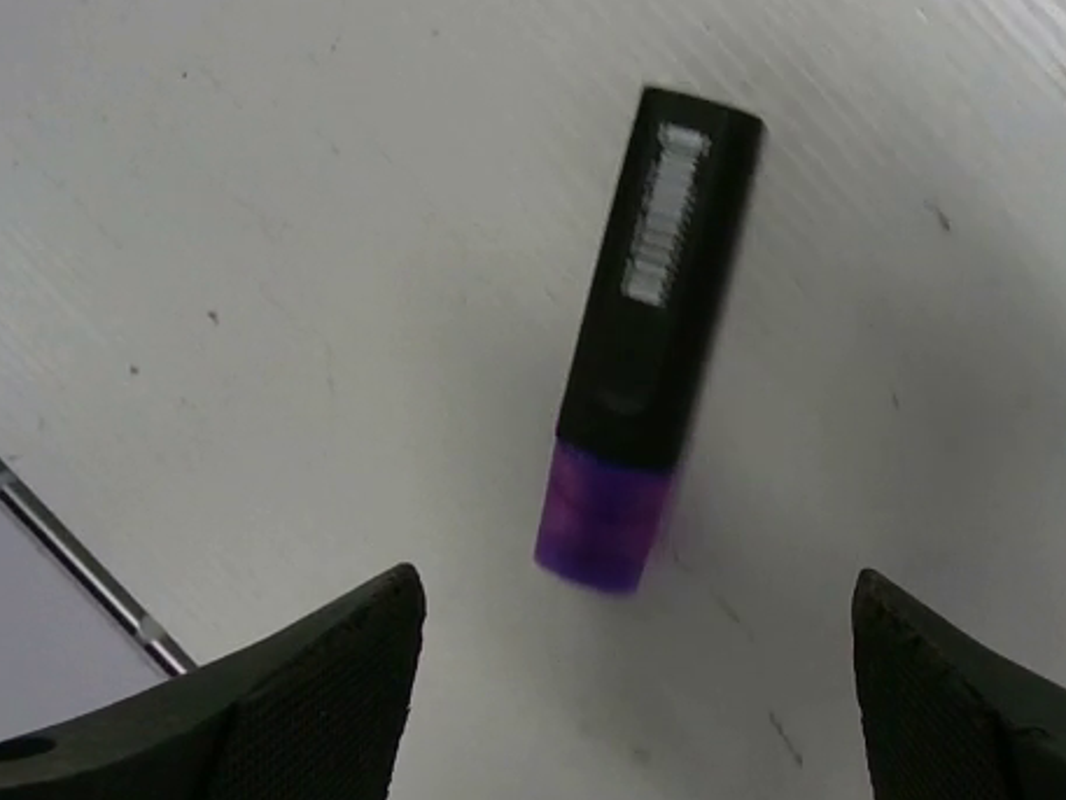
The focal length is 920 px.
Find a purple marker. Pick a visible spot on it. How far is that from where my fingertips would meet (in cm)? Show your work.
Where the fingertips would meet: pixel (633, 589), depth ≈ 14.9 cm
Purple marker: pixel (696, 148), depth ≈ 16.7 cm
Forward = object depth − fingertip depth = 16.7 − 14.9 = 1.8 cm
Right of the fingertips ≈ 1.1 cm
Down from the fingertips ≈ -7.9 cm
Total distance = √(forward² + right² + down²) = √(1.8² + 1.1² + (-7.9)²) = 8.2 cm
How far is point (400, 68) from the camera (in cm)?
19.1
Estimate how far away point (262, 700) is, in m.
0.092
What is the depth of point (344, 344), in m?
0.221
